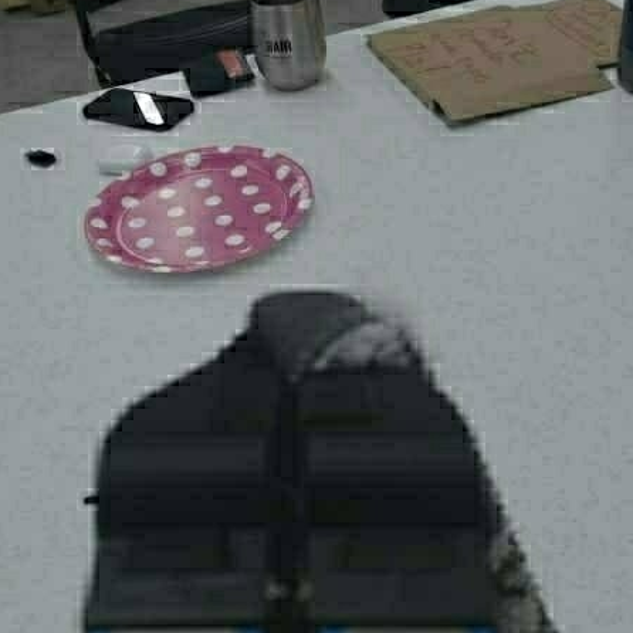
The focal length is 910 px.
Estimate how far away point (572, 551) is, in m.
0.514
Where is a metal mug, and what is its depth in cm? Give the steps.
Location: (287, 21)
Edges: (253, 40), (323, 32)
Apparent span = √((323 - 253)² + (40 - 32)²) = 70 px
Real span ≈ 7.7 cm
Distance = focal length · real span / apparent span = 910 · 7.7 / 70 = 100.1 cm
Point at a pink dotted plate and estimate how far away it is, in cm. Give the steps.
Location: (202, 209)
Edges: (85, 232), (311, 187)
Apparent span = √((311 - 85)² + (232 - 187)²) = 230 px
Real span ≈ 20.6 cm
Distance = focal length · real span / apparent span = 910 · 20.6 / 230 = 81.5 cm
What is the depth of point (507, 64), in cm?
97.4
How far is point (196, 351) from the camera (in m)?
0.689
